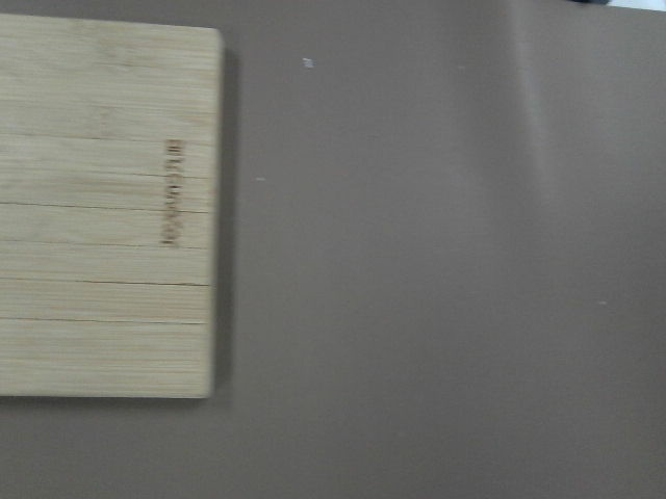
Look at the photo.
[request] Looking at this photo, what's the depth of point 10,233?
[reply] Around 28.5 centimetres.
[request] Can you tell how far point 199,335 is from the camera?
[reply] Around 28.6 centimetres.
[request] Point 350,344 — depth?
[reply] Around 30.6 centimetres.
